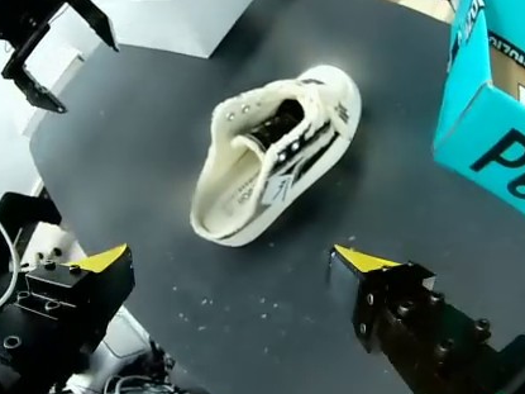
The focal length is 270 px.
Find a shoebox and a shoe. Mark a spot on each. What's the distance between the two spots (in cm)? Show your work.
Shoebox: at (187, 22), depth: about 37.4 cm
Shoe: at (261, 180), depth: about 24.0 cm
Difference in the image plane: about 25.0 cm
Depth difference = 37.4 - 24.0 = 13.4 cm
Total distance = sqrt(difference in the image plane^2 + depth difference^2) = sqrt(25.0^2 + 13.4^2) = 28.4 cm
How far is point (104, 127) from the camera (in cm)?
47.5
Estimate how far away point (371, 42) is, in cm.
35.2
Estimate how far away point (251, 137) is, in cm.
26.1
